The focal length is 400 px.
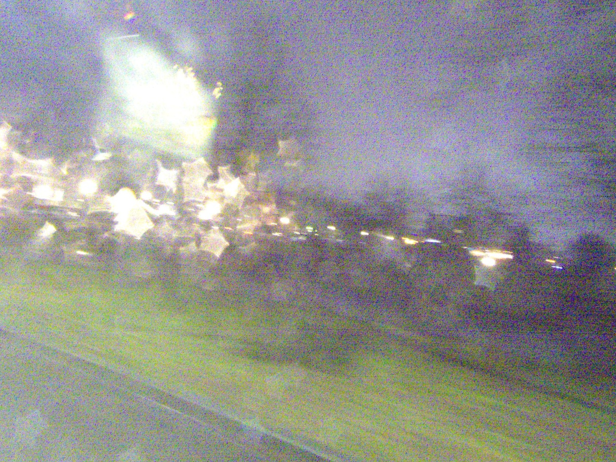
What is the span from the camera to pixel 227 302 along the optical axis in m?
7.68

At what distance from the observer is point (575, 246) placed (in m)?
67.5

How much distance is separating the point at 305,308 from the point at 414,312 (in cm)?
267

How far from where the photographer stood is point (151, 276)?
986cm

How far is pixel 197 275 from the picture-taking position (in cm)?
1079

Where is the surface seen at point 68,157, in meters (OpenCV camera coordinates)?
(-8.39, -2.47, 13.46)

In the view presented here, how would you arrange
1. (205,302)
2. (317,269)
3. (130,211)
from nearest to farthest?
(205,302) → (317,269) → (130,211)

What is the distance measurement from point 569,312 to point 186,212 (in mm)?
10717

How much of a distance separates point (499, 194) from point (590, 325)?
2837 centimetres

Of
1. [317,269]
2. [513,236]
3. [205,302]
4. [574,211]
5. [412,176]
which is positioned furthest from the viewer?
[412,176]

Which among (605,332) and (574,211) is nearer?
(605,332)

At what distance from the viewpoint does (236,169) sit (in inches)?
660

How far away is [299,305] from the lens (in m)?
8.17

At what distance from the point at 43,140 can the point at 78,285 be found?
27.1 feet

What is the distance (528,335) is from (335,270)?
861 centimetres

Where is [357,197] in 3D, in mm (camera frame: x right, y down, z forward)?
(5379, -3511, 44546)

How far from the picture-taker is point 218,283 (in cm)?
984

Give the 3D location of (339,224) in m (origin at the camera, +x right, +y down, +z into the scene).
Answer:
(3.88, -0.80, 50.75)

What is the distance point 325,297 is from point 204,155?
4838 millimetres

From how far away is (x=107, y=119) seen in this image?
14.6 feet

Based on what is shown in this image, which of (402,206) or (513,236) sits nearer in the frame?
(513,236)

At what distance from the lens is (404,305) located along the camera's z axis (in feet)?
31.8

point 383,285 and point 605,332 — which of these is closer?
point 605,332
